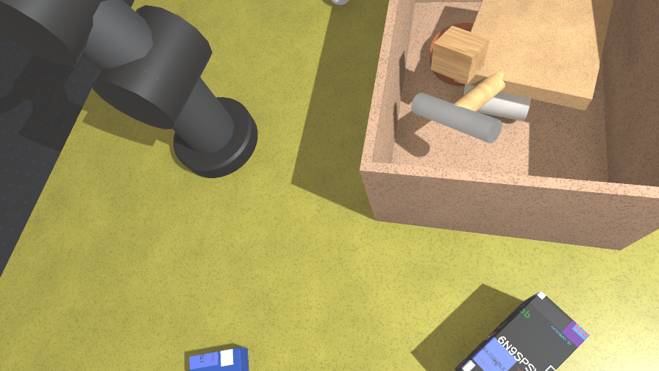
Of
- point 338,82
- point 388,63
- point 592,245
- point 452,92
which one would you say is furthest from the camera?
point 338,82

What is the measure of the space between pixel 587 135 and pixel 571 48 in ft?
0.413

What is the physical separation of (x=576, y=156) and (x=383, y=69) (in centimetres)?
29.7

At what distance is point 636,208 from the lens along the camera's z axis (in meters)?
0.397

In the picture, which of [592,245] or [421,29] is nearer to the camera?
[592,245]

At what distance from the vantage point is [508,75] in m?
0.516

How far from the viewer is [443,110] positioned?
19.52 inches

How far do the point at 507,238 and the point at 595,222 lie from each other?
4.52 inches

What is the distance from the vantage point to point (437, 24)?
691 mm

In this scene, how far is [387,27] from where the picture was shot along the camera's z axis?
0.498 metres

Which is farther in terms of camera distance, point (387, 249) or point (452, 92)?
point (452, 92)

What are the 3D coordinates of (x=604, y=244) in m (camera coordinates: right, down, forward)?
(0.328, 0.071, 0.506)

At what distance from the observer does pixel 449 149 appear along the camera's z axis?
0.604 metres

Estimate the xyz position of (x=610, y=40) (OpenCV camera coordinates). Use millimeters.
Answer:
(389, -201, 588)

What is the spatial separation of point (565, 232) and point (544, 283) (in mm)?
71

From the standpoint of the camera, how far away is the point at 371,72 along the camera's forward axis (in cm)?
68.4

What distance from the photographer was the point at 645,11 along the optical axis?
48.8cm

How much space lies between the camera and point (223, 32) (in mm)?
782

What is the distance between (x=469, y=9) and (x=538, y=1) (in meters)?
0.146

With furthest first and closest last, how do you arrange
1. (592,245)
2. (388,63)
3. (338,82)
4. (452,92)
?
(338,82), (452,92), (592,245), (388,63)

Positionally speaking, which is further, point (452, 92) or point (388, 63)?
point (452, 92)

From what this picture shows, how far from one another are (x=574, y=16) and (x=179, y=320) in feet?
2.165

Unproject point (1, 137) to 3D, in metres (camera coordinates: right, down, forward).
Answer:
(-1.476, -0.216, 1.905)
